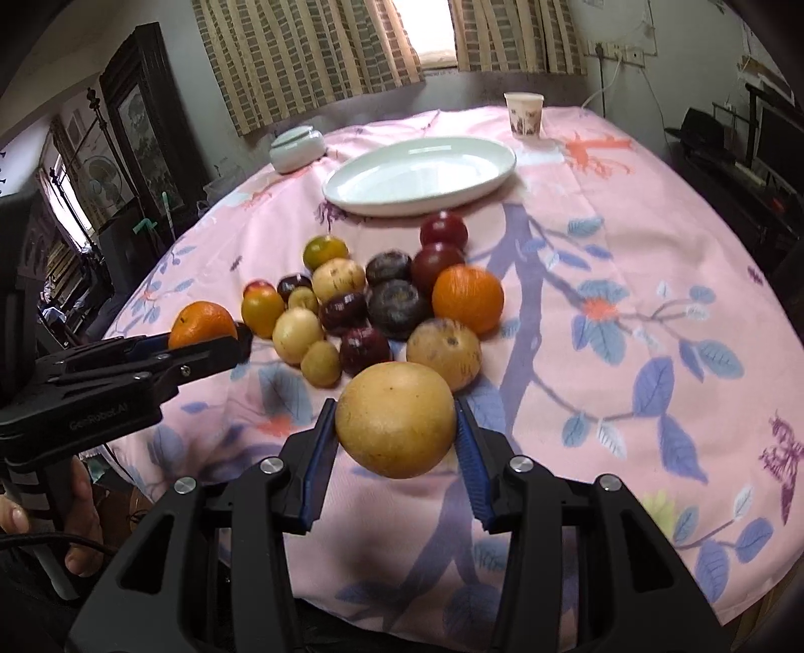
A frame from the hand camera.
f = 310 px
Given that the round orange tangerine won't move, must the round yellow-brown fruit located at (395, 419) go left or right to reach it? left
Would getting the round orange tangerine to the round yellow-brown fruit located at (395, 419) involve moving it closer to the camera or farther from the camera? closer
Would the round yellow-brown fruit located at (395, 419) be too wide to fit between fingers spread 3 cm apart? yes
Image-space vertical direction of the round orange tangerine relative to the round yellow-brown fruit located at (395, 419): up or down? up
